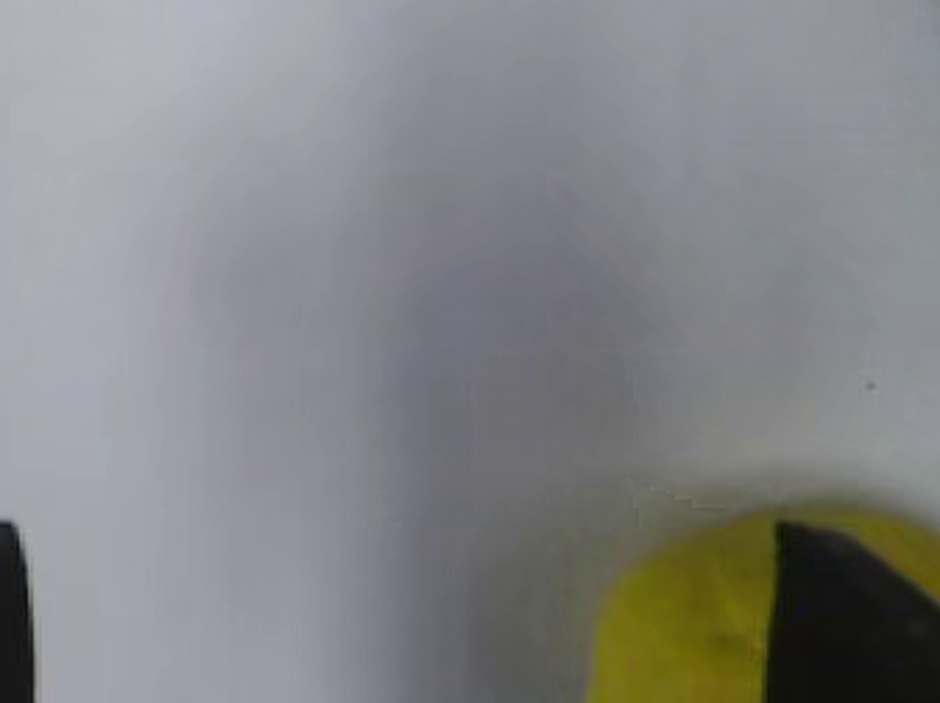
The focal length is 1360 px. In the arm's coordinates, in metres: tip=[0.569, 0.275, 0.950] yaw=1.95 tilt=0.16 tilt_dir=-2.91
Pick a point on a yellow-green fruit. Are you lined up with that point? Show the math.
Yellow-green fruit: at (704, 684)
Where the gripper would land: (370, 242)
Error right in the picture ≈ 0.063 m
Error up in the picture ≈ -0.075 m
Picture right, in the arm's axes = (cos(yaw), sin(yaw)) = (cos(1.95), sin(1.95)) = (-0.370, 0.929)
Picture up, in the arm's axes = (-sin(yaw), cos(yaw)) = (-0.929, -0.370)
Move = error right * picture right + error up * picture up = 0.063 * (-0.370, 0.929) + (-0.075) * (-0.929, -0.370) = (0.046, 0.086) m
Goal = tip + move = (0.569, 0.275) + (0.046, 0.086) = (0.615, 0.361) m
Length of the move = sqrt(0.046^2 + 0.086^2) = 0.098 m
Lined up (within 0.02 m)? 0.098 >= 0.02, so no
